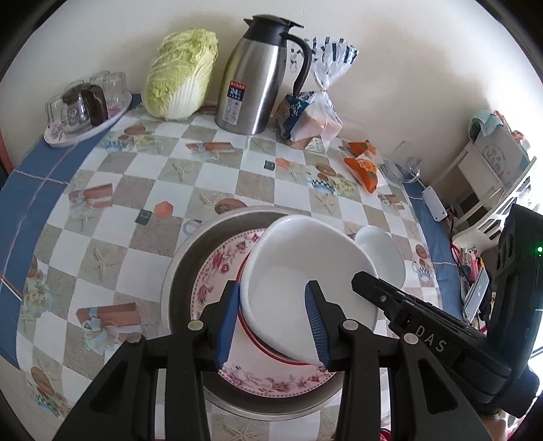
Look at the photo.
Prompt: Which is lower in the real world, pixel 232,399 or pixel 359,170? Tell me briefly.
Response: It's pixel 359,170.

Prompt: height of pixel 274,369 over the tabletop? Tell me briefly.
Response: Its height is 3.5 centimeters.

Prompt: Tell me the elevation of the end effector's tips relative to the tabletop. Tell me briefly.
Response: The drop is 12.6 centimeters.

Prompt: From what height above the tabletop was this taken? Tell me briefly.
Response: It's 25.0 centimeters up.

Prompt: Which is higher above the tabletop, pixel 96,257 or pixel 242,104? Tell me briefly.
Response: It's pixel 242,104.

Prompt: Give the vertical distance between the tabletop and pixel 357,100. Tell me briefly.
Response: It's 13.2 centimeters up.

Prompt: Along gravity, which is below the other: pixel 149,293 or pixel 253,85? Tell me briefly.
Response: Pixel 149,293 is lower.

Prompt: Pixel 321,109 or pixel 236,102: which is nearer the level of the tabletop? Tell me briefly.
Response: Pixel 236,102 is lower.

